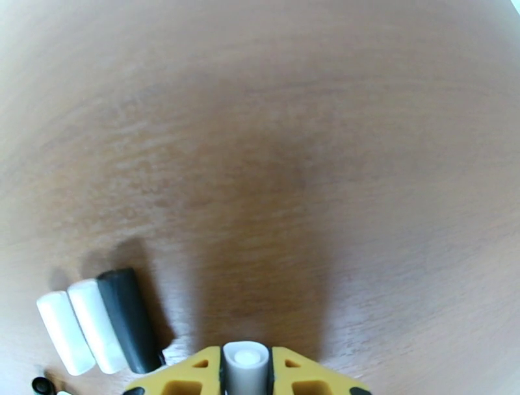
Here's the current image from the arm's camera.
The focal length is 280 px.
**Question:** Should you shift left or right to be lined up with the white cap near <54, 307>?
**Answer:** Hmm, left.

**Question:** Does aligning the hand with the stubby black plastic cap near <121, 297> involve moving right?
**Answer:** no

